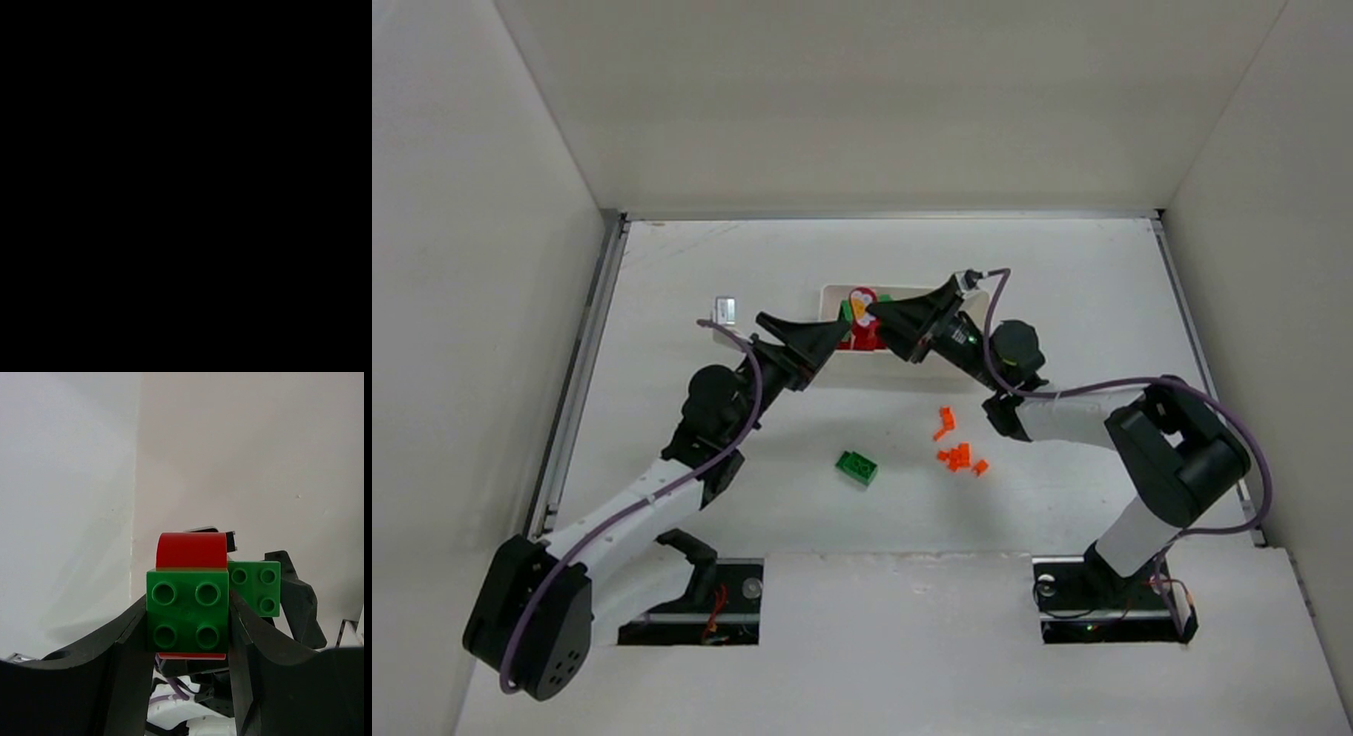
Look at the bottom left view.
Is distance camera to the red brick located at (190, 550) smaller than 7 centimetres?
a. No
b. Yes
a

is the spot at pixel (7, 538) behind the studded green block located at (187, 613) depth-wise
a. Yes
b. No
a

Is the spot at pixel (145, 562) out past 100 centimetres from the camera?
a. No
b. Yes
a

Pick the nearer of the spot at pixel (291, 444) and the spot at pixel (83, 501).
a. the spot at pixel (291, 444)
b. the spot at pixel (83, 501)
a

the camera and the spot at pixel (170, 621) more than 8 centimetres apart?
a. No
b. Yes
b

